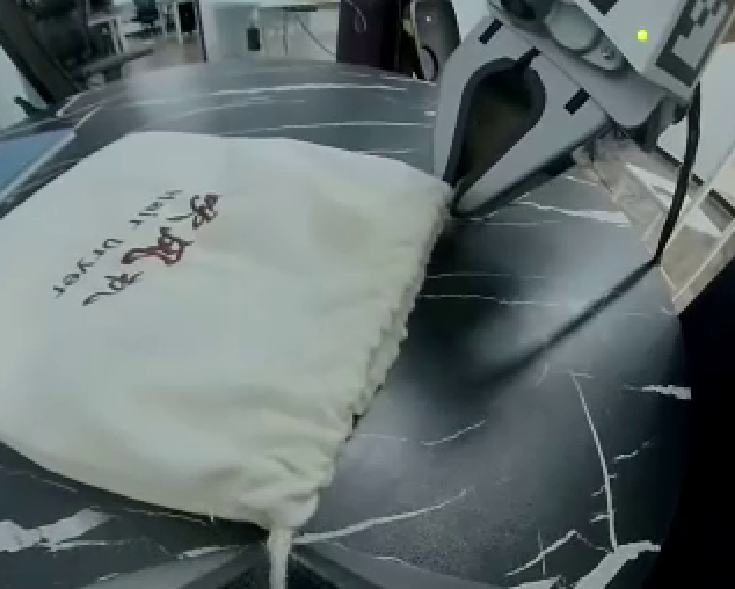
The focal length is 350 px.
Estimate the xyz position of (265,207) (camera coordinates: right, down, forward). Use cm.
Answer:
(-5.6, -5.2, 19.6)

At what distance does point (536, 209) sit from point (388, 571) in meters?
0.287

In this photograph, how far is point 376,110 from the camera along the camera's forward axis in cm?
39.5

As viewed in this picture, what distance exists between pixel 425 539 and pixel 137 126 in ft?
1.419

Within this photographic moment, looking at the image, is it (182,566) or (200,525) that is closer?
(182,566)

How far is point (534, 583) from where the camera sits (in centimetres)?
10.1

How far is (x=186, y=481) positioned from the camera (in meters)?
0.100

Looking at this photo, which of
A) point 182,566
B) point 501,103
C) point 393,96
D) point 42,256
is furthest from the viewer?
point 393,96

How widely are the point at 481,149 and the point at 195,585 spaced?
0.252 metres

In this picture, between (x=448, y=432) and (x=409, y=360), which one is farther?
(x=409, y=360)

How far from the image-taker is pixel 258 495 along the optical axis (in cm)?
10.4

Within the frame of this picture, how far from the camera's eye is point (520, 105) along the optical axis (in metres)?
0.203

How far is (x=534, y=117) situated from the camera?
18.3cm

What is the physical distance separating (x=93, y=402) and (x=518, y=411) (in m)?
0.183

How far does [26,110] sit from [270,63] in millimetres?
656

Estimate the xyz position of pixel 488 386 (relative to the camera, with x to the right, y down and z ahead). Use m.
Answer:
(0.056, 0.040, 0.158)

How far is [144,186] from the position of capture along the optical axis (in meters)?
0.209

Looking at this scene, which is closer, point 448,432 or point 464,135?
point 448,432

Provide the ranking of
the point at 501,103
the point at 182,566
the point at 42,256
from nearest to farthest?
the point at 182,566, the point at 42,256, the point at 501,103

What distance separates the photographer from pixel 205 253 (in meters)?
0.168

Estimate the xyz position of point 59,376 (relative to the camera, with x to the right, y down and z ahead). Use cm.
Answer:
(-13.0, 3.0, 10.8)

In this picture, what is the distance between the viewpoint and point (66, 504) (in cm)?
8.0

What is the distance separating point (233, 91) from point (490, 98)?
1.116ft
